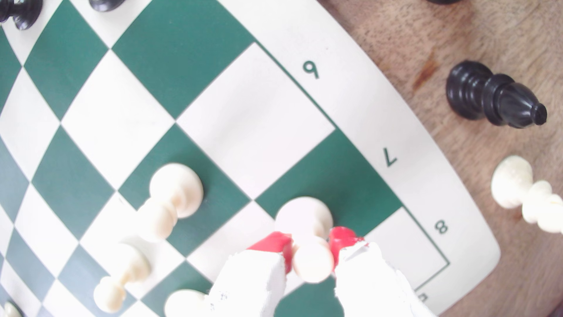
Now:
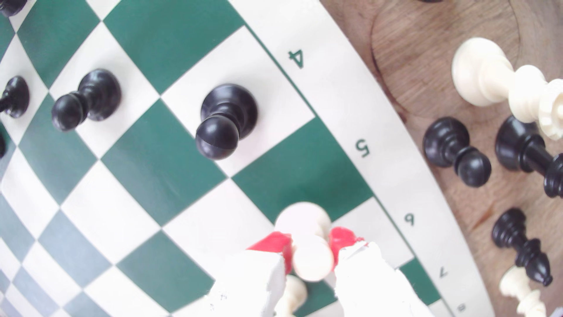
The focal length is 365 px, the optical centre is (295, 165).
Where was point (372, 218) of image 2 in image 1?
[259, 71]
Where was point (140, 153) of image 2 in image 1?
[48, 48]
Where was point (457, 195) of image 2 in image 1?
[372, 37]
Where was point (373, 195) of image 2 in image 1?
[253, 40]
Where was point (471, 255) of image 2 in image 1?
[426, 130]
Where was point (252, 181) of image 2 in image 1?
[128, 46]
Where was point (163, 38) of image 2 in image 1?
out of view
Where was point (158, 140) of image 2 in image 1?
[61, 31]
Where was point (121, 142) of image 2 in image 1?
[38, 43]
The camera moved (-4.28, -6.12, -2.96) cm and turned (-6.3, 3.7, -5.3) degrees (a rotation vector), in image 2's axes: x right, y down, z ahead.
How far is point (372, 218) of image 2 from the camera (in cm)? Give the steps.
Same point in image 1: (259, 71)
Lens distortion: small
Corrected for the turn = (259, 71) rotated by (6.3, -3.7, 5.3) degrees = (244, 22)
Parallax in y = 22 - 218 = -196 px
Pixels from centre = 22 - 165 = -143 px
Depth = (focal length * move down - pixels from centre * move ahead) / parallax = (365 * (-6.12) - (-143) * (-2.96)) / (-196) = (-2233.8 - 423.28) / (-196) = -2657.08 / (-196) = 13.6 cm
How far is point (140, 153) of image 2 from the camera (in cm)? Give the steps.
Same point in image 1: (48, 48)
Lens distortion: too large to triangulate
Depth: about 11.7 cm
